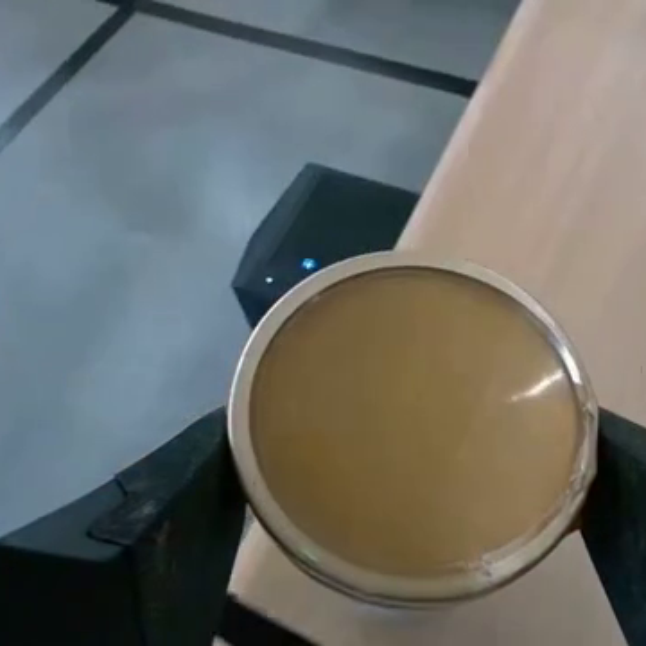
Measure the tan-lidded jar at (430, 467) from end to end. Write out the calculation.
True size ~ 5.7 cm
Opposite edges: (342, 263), (484, 593)
Size in the image = sqrt((484 - 342)**2 + (593 - 263)**2) = 359 px
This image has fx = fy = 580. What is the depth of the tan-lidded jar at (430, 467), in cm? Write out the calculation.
Distance = focal length * true size / size in the image = 580 * 5.7 / 359 = 9.2 cm
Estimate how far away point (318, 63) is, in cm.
179.1
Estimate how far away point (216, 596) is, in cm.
7.6
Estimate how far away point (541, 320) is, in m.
0.099
